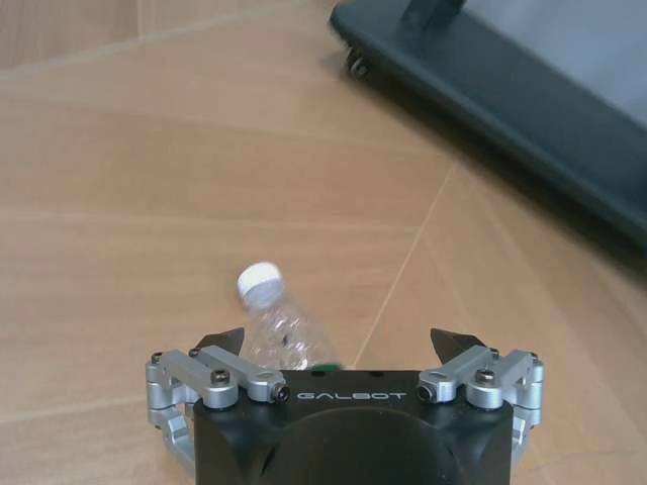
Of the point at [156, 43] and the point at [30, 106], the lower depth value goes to the point at [30, 106].
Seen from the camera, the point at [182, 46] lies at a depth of 48cm.
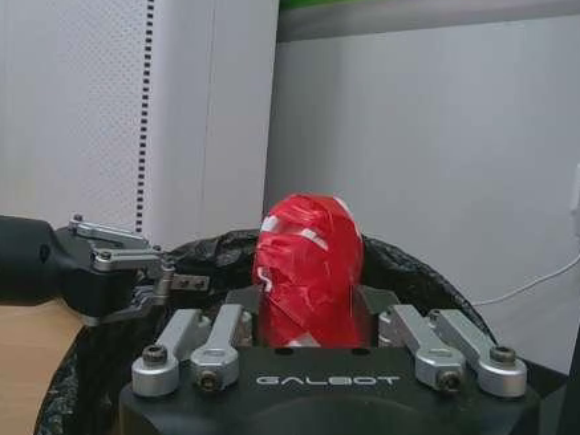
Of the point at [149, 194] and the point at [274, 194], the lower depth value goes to the point at [149, 194].
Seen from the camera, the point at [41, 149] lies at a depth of 123cm.
